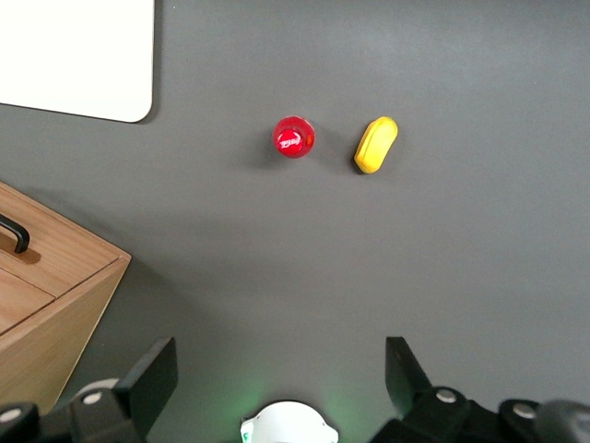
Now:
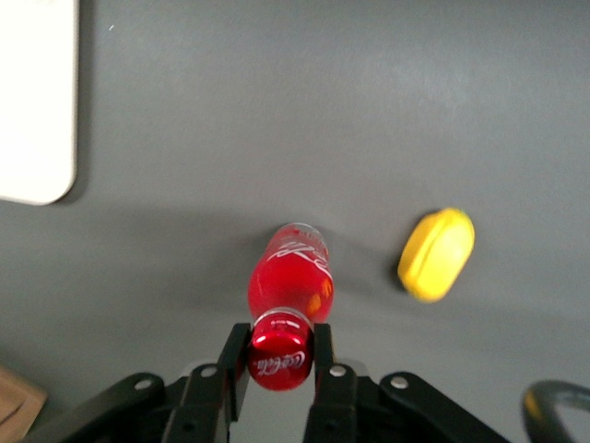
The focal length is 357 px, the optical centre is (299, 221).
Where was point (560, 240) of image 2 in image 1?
[453, 138]
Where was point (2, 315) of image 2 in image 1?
[102, 199]
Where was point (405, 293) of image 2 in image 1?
[360, 175]
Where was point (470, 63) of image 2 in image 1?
[394, 27]
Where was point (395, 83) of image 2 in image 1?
[350, 41]
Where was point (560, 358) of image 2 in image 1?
[457, 216]
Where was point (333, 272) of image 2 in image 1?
[315, 163]
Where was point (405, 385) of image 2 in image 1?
on the gripper
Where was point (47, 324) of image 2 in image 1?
[132, 205]
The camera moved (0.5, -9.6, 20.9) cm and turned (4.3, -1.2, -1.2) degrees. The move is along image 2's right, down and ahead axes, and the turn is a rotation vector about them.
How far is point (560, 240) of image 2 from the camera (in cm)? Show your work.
Same point in image 1: (453, 138)
Lens distortion: small
Corrected for the turn = (453, 138) rotated by (-4.3, 1.2, 1.2) degrees = (461, 168)
Parallax in x = 461 - 560 = -99 px
Pixels from centre = 461 - 299 = 162 px
Depth = (focal length * move right - pixels from centre * move ahead) / parallax = (357 * 0.5 - 162 * 20.9) / (-99) = (178.5 - 3385.8) / (-99) = -3207.3 / (-99) = 32.4 cm
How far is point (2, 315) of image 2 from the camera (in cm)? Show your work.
Same point in image 1: (102, 199)
Lens distortion: small
Corrected for the turn = (102, 199) rotated by (-4.3, 1.2, 1.2) degrees = (112, 222)
Parallax in x = 112 - 2 = 110 px
Pixels from centre = 112 - 299 = -187 px
Depth = (focal length * move right - pixels from centre * move ahead) / parallax = (357 * 0.5 - (-187) * 20.9) / 110 = (178.5 - (-3908.3)) / 110 = 4086.8 / 110 = 37.2 cm
